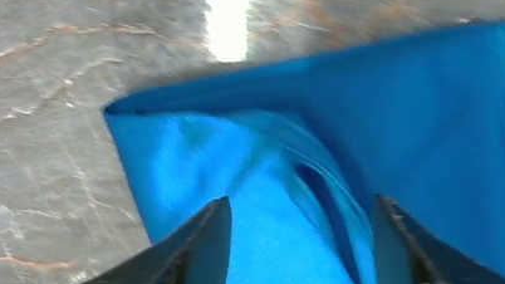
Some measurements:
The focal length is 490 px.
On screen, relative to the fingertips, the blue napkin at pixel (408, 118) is higher.
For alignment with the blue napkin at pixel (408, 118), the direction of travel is right.
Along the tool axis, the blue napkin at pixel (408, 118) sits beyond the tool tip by 4.9 centimetres.
